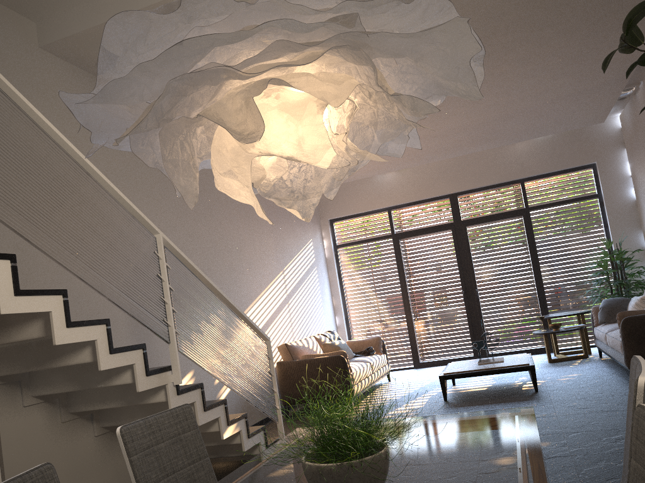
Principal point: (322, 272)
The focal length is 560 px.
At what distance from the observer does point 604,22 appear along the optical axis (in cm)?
508

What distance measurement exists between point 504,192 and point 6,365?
8.13 metres

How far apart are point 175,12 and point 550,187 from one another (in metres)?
9.07

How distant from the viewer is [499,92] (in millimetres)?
6471

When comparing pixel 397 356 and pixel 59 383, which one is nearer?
pixel 59 383

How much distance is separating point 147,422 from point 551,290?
8.38 m

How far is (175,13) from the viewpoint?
3.85 feet

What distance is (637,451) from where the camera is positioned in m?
1.10

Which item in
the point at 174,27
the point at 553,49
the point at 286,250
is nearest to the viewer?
the point at 174,27

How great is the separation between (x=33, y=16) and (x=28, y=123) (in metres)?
1.97

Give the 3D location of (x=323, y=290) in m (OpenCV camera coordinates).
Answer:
(0.02, 0.32, 9.78)

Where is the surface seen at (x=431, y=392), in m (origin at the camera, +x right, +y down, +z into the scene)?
(1.38, 1.53, 7.08)

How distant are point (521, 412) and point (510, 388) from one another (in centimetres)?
470

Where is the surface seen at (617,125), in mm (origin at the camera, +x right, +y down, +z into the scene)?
(4644, -2312, 8777)

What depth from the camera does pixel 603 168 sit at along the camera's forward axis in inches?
348

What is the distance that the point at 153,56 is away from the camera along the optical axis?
4.41 ft

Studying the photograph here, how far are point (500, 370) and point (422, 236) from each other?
4.09m

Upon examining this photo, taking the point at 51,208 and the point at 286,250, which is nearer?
the point at 51,208

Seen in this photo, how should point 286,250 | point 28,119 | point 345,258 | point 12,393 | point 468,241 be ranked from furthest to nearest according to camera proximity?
point 345,258 > point 468,241 > point 286,250 > point 12,393 > point 28,119

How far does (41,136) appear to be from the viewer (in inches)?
112

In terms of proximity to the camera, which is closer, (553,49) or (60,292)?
(60,292)

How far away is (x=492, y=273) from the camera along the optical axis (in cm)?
949

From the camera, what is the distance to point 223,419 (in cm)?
415
